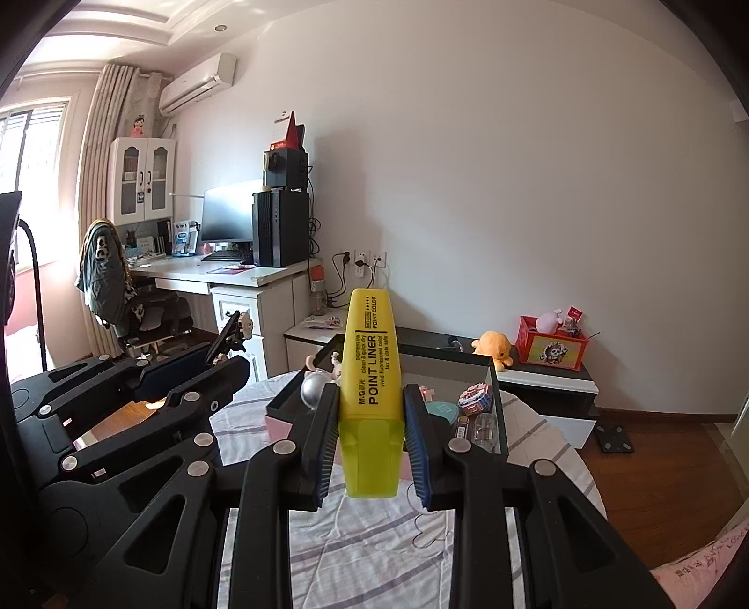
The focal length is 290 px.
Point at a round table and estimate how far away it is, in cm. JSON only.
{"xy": [375, 539], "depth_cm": 21.6}
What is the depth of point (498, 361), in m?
1.133
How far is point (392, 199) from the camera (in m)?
1.364
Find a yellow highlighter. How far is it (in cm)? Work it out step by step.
Pixel: (370, 370)
Edges: (340, 394), (401, 392)
Span in the image = √((401 − 340)² + (394 − 392)²) = 61 px
Real span ≈ 2.2 cm
Depth = focal length × real span / span in the image = 290 × 2.2 / 61 = 10.5 cm
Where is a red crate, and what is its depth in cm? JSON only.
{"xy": [555, 349], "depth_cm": 111.4}
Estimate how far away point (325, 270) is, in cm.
157.3
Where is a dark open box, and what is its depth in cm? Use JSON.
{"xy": [445, 354], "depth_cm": 47.8}
